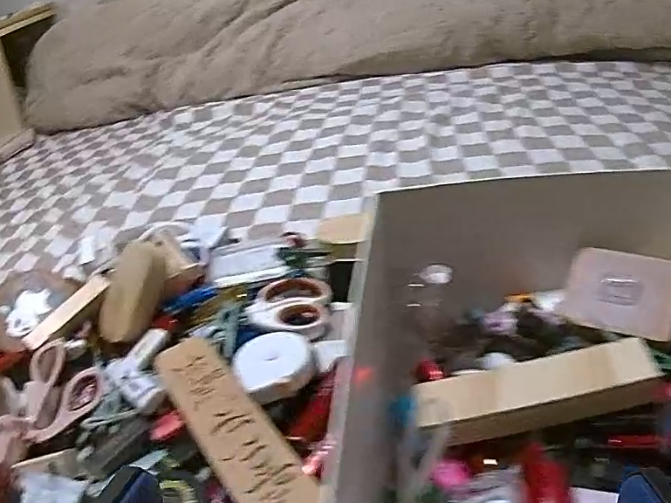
In the robot's view, is the wooden block seen at [536, 389] wider than 1 centimeter? True or false?
true
To bring the long engraved wooden plaque seen at [239, 446] to the wooden block seen at [536, 389], should the robot move it toward the left or the right side of the image?
right
Along the horizontal axis of the image, is the wooden block seen at [536, 389] left or right of the white open box seen at [352, 416]?
right
Against the white open box seen at [352, 416], is the long engraved wooden plaque seen at [239, 446] farther from or nearer to the camera? Reply farther or closer.
farther
